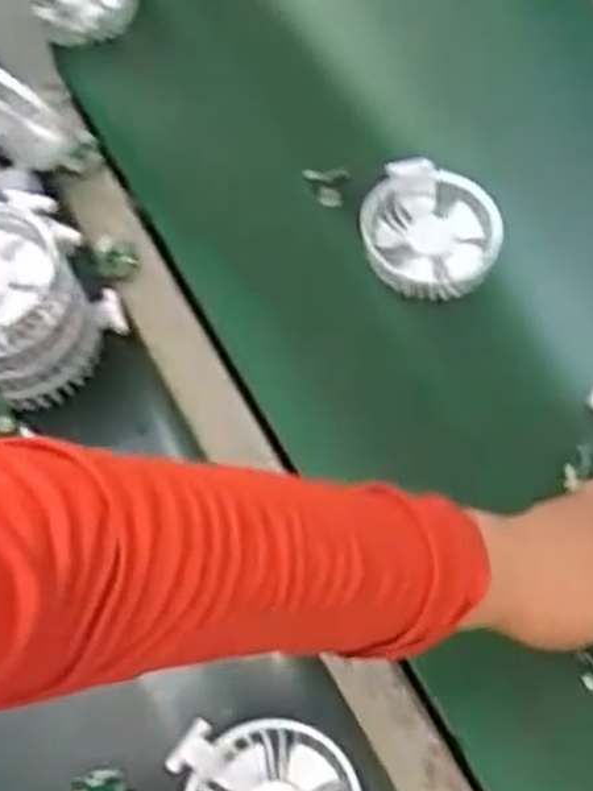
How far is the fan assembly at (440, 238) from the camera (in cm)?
67.8
